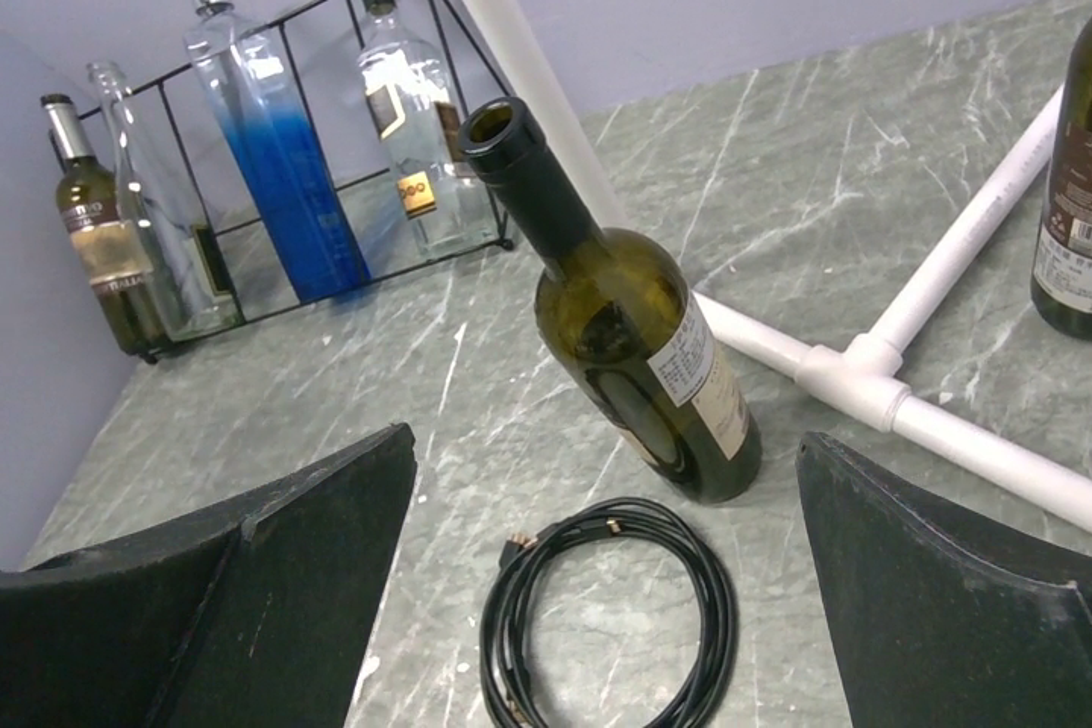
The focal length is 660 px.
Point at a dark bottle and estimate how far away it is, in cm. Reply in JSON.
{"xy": [122, 279], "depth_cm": 72.8}
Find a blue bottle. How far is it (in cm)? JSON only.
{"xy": [234, 52], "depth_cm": 63.6}
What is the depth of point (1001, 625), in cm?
6.8
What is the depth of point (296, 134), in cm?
66.0
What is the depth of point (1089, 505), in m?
0.335
